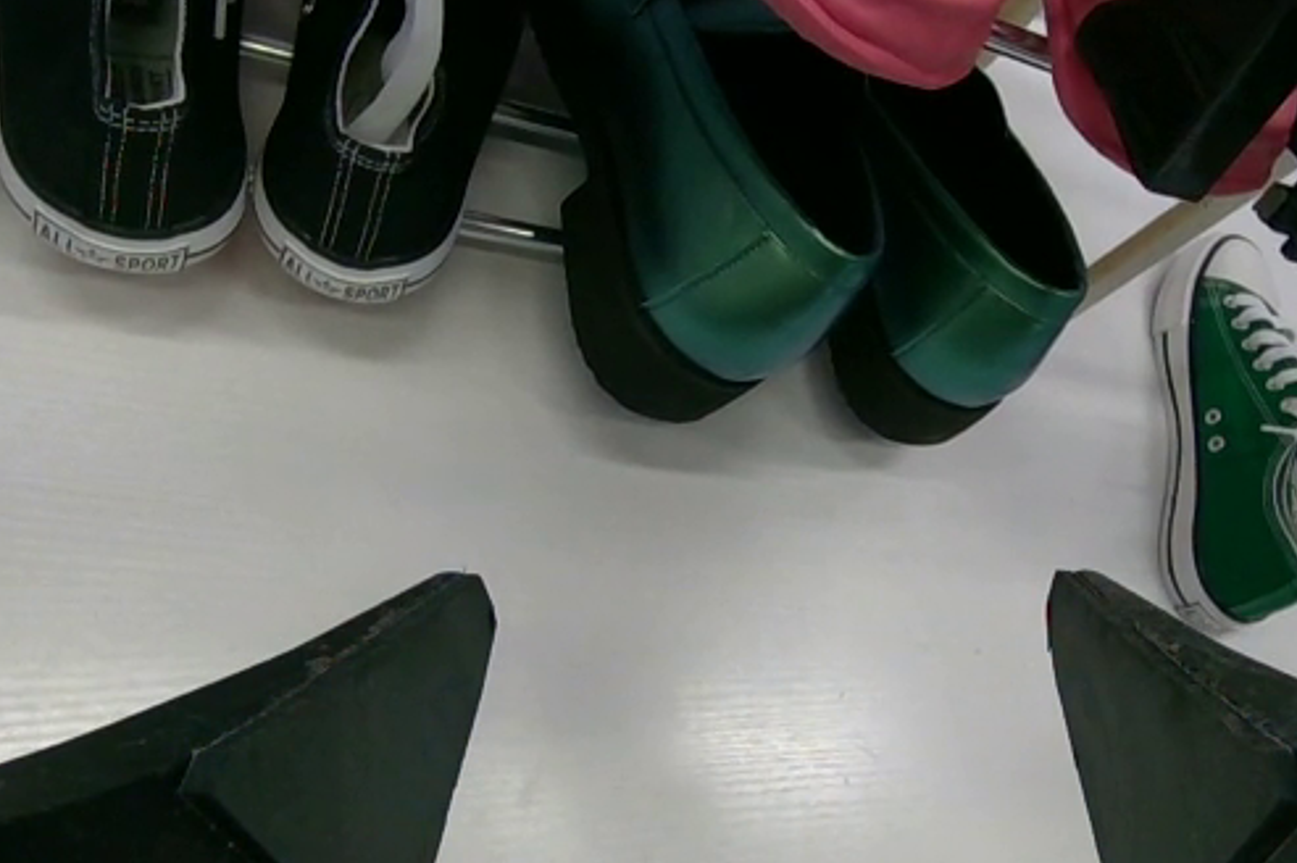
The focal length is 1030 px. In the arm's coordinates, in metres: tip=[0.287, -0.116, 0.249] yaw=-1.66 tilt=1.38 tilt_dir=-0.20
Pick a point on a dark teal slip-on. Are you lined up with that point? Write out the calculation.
Dark teal slip-on: at (977, 290)
Spot straight below the gripper: (434, 811)
Offset right in the picture: about 0.146 m
Offset up in the picture: about 0.183 m
Picture right, in the arm's axes = (cos(yaw), sin(yaw)) = (cos(-1.66), sin(-1.66)) = (-0.089, -0.996)
Picture up, in the arm's axes = (-sin(yaw), cos(yaw)) = (0.996, -0.089)
Move = offset right * picture right + offset up * picture up = 0.146 * (-0.089, -0.996) + 0.183 * (0.996, -0.089) = (0.169, -0.162) m
Goal = tip + move = (0.287, -0.116) + (0.169, -0.162) = (0.456, -0.278) m
Length of the move = sqrt(0.169^2 + (-0.162)^2) = 0.234 m
Lined up (within 0.02 m)? 0.234 >= 0.02, so no
